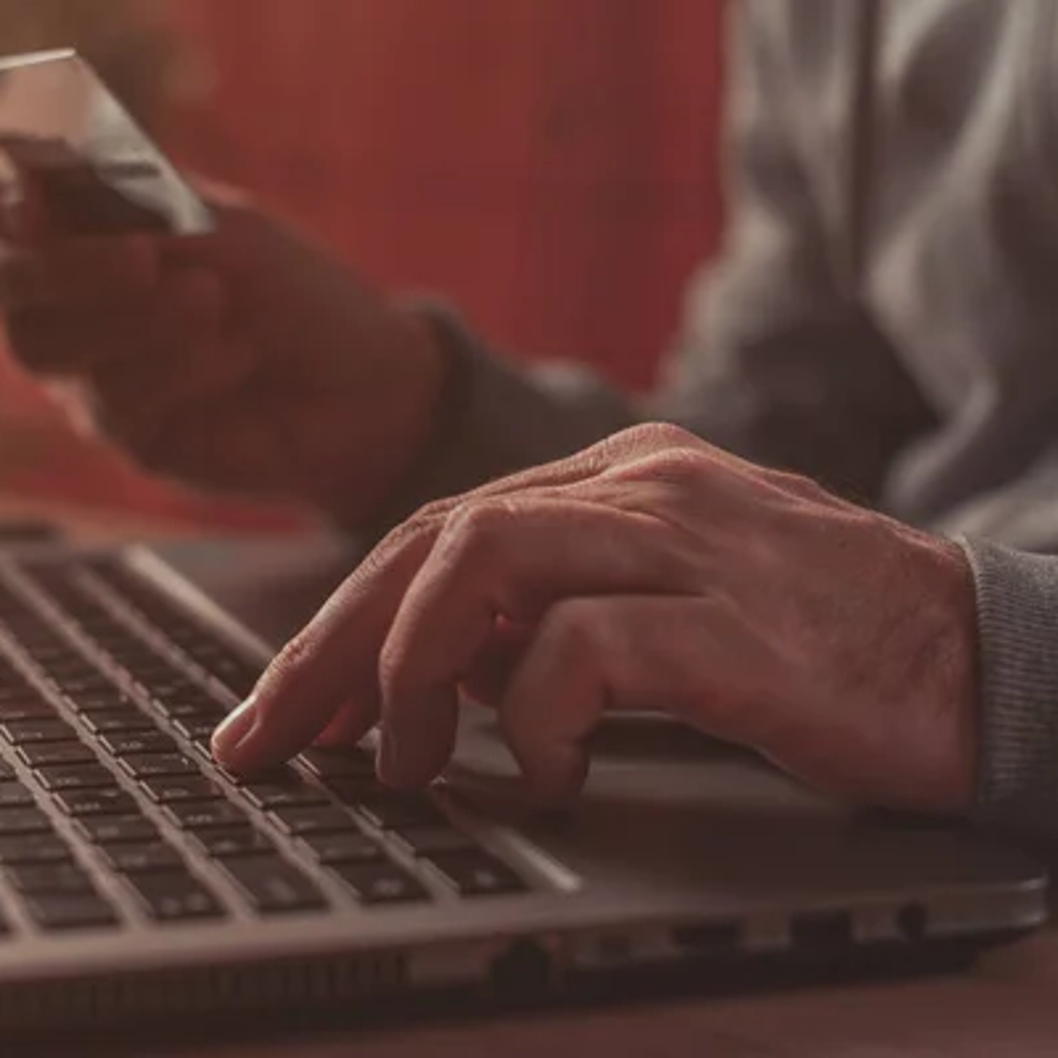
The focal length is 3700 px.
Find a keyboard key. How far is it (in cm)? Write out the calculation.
Position in the image: (273, 884)
Endpoints: (218, 863), (324, 905)
Size in the image = √((324 - 218)² + (905 - 863)²) = 114 px
Physical size ≈ 2.0 cm
Distance = focal length · physical size / size in the image = 3700 · 2.0 / 114 = 64.9 cm
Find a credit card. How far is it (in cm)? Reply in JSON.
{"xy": [75, 144], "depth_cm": 93.7}
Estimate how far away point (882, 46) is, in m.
1.124
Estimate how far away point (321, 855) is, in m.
0.681
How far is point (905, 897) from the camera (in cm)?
68.9
